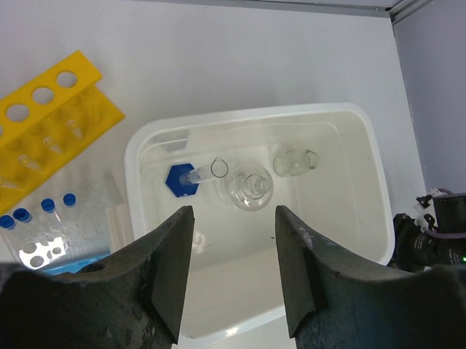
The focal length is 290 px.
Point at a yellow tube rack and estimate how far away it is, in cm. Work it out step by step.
Position in the image: (52, 123)
Edges: (10, 94), (66, 163)
Size in the image = √((66 − 10)² + (163 − 94)²) = 89 px
Physical size ≈ 11.0 cm
Distance from the camera = focal length × physical size / size in the image = 290 × 11.0 / 89 = 35.8 cm
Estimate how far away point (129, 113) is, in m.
0.438
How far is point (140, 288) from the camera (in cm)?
6.7
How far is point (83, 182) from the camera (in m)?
0.405
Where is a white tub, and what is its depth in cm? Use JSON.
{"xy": [234, 291], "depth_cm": 37.3}
